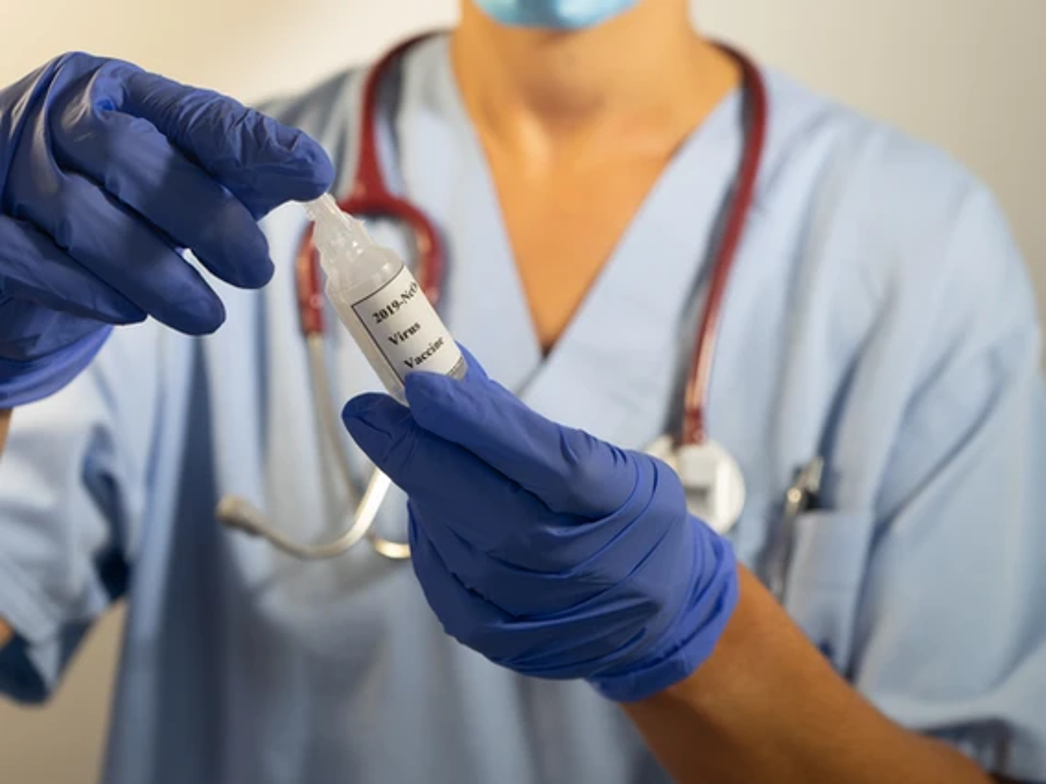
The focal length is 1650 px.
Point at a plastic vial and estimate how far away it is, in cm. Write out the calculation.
Pixel: (380, 302)
Edges: (312, 201), (455, 378)
Apparent size = sqrt((455 - 312)**2 + (378 - 201)**2) = 228 px
Real size ~ 7.4 cm
Distance = focal length * real size / apparent size = 1650 * 7.4 / 228 = 53.6 cm
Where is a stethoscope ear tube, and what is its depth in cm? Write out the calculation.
Pixel: (330, 549)
Edges: (220, 521), (409, 547)
Apparent size = sqrt((409 - 220)**2 + (547 - 521)**2) = 191 px
Real size ~ 7.8 cm
Distance = focal length * real size / apparent size = 1650 * 7.8 / 191 = 67.4 cm
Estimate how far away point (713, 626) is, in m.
0.609
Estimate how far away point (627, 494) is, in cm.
55.7
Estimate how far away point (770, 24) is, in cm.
85.0
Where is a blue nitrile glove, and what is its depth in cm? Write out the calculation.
Pixel: (547, 538)
Edges: (356, 398), (706, 656)
Apparent size = sqrt((706 - 356)**2 + (656 - 398)**2) = 435 px
Real size ~ 14.7 cm
Distance = focal length * real size / apparent size = 1650 * 14.7 / 435 = 55.8 cm
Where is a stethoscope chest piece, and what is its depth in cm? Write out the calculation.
Pixel: (706, 481)
Edges: (669, 437), (737, 519)
Apparent size = sqrt((737 - 669)**2 + (519 - 437)**2) = 107 px
Real size ~ 4.4 cm
Distance = focal length * real size / apparent size = 1650 * 4.4 / 107 = 67.9 cm
